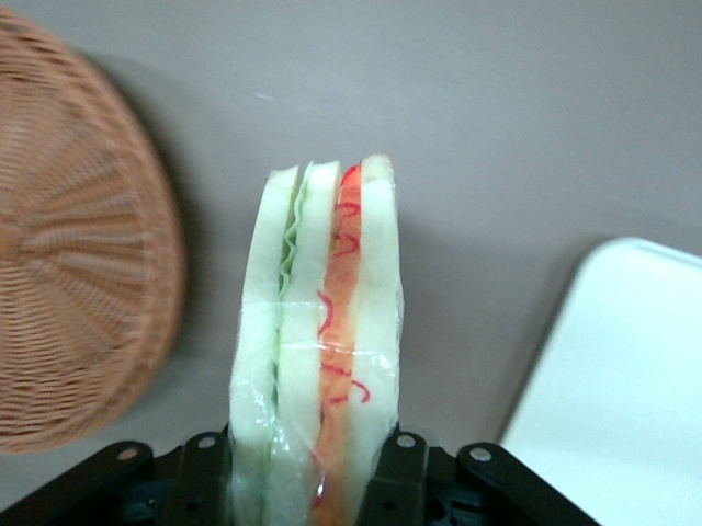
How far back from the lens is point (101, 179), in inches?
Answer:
11.2 in
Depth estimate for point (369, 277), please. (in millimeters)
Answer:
127 mm
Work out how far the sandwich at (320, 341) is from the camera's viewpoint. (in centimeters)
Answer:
11.9 cm
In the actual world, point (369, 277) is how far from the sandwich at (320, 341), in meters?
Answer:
0.024 m
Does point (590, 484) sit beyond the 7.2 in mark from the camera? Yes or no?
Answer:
yes
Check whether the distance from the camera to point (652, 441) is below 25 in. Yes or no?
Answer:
yes
